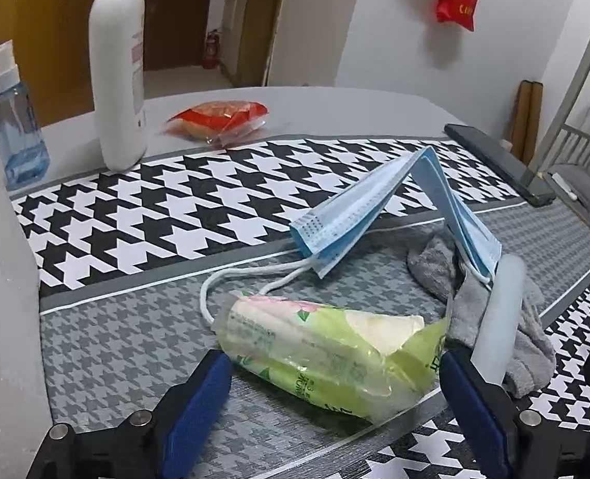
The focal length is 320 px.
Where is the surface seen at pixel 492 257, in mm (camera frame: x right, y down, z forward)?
(125, 10, 176)

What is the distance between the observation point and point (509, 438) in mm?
54

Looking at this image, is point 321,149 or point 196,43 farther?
point 196,43

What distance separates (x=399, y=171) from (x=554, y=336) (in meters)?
0.157

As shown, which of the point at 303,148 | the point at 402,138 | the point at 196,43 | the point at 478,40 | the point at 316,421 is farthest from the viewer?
the point at 196,43

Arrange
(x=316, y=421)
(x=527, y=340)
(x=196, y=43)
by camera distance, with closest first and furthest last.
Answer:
(x=316, y=421)
(x=527, y=340)
(x=196, y=43)

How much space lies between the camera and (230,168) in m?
0.238

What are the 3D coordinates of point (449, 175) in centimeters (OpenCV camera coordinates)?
(15.2, -6.6, 28.7)

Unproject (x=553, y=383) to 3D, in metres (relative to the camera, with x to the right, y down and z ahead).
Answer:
(0.153, 0.084, 0.129)

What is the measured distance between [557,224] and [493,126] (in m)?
1.921

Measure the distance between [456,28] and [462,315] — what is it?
5.264ft

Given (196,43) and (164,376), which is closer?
(164,376)

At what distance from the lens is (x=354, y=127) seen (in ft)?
1.081

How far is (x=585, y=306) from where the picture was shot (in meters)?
0.179

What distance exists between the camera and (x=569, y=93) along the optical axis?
0.791 metres

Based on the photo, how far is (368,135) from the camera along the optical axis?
0.319 m

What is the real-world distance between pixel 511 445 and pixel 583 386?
0.159 metres

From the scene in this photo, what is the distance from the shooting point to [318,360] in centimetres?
10.1

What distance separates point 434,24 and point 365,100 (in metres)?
1.169

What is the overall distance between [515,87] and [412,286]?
217.2cm

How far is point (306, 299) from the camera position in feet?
0.523

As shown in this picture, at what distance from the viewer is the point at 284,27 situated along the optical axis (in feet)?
5.061

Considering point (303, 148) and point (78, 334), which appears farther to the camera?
point (303, 148)
